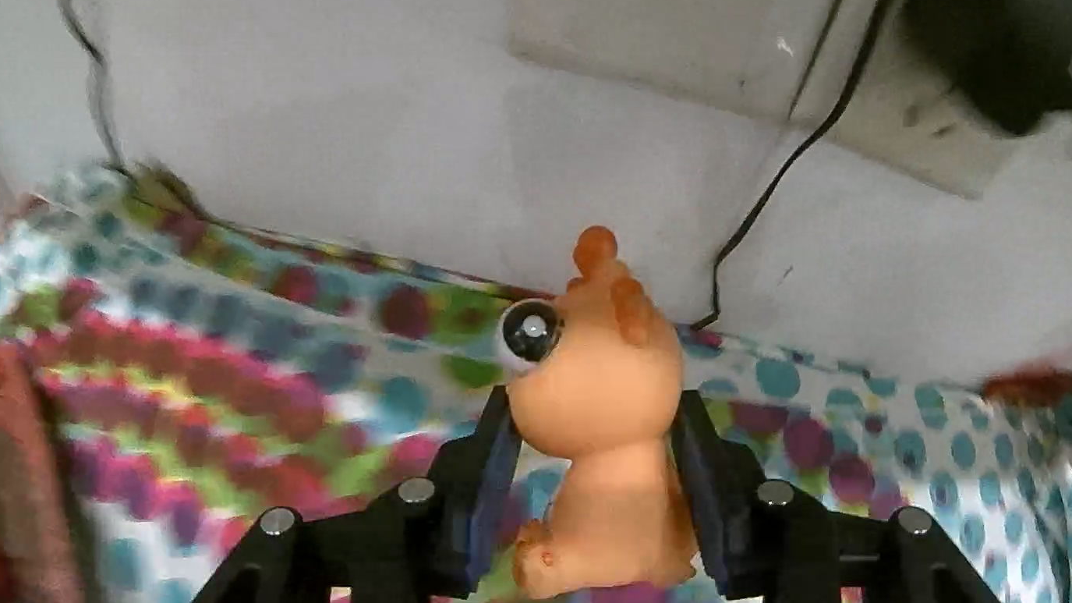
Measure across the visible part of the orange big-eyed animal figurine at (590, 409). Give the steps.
True span ≈ 3.6 cm
Endpoints: (512, 416), (677, 403)
Span in pixels = √((677 − 512)² + (416 − 403)²) = 166 px
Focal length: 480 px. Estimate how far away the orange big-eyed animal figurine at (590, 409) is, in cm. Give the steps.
Depth = focal length × true span / span in pixels = 480 × 3.6 / 166 = 10.4 cm
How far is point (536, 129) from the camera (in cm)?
15.4
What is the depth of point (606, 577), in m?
0.09
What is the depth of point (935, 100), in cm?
11.0
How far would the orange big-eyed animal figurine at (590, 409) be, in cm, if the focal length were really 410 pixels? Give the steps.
Depth = focal length × true span / span in pixels = 410 × 3.6 / 166 = 8.9 cm
